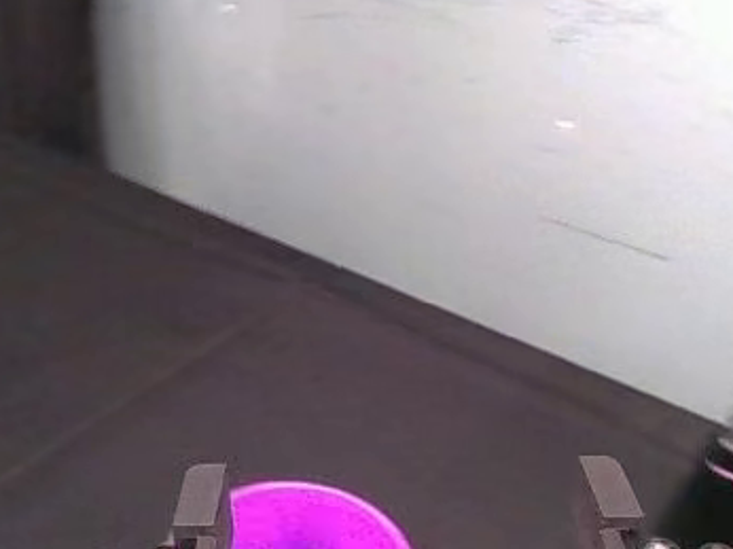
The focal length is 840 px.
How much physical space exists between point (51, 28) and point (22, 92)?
0.089 m

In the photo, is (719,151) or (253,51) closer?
(719,151)

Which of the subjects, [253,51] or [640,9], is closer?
[640,9]

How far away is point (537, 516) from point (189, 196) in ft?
2.523

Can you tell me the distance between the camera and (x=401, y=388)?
442 millimetres

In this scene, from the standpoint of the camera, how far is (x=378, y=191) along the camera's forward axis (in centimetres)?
85.7

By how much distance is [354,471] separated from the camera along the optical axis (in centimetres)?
38.6

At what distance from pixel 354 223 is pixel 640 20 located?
14.34 inches

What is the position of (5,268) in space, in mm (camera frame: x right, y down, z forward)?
(-230, -4, 525)

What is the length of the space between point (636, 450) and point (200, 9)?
70.9 centimetres

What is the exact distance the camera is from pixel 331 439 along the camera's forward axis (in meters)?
0.405

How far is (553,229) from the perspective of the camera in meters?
0.748

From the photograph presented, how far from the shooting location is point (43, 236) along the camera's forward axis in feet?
1.854

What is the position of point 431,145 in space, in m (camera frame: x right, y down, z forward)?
(0.061, -0.122, 0.795)

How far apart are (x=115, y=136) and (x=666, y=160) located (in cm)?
72.1

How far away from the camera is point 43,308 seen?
489 millimetres

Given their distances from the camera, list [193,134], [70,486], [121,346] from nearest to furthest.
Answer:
[70,486] < [121,346] < [193,134]

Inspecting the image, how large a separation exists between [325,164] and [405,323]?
42.2cm

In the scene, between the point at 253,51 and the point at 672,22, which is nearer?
the point at 672,22

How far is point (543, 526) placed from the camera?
363 mm

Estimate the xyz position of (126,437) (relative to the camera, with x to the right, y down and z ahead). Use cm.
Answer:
(-11.5, 7.8, 39.7)

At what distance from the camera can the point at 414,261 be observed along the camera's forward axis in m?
0.860

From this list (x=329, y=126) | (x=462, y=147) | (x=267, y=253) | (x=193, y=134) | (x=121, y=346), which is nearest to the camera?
(x=121, y=346)
